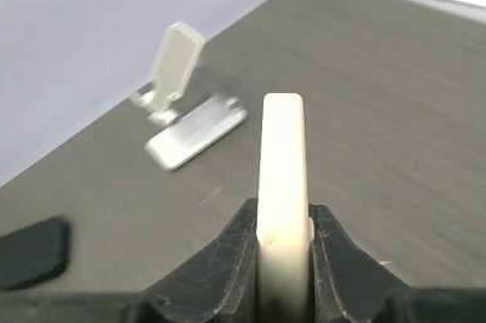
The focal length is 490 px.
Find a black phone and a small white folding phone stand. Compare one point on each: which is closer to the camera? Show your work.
Black phone: pixel (25, 259), depth ≈ 49.1 cm
Small white folding phone stand: pixel (190, 132), depth ≈ 56.3 cm
Compare the depths: 49.1 < 56.3
Closer to the camera: black phone
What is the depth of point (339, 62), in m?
0.60
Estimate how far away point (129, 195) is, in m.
0.53
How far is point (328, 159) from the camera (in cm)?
49.4
